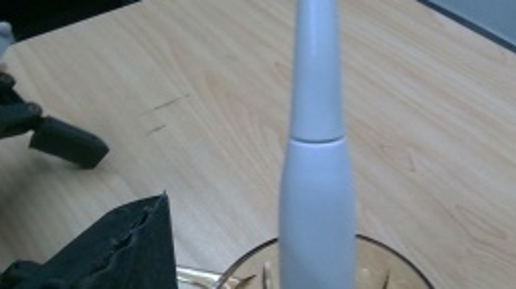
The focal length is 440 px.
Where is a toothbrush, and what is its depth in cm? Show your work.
Pixel: (316, 188)
Edge pixels: (282, 187), (353, 187)
Size in the image = 353 - 282 = 71 px
True size: about 2.0 cm
Distance = focal length * true size / size in the image = 440 * 2.0 / 71 = 12.4 cm
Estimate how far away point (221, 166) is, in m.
0.292
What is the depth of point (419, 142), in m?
0.319
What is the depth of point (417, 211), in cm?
28.0
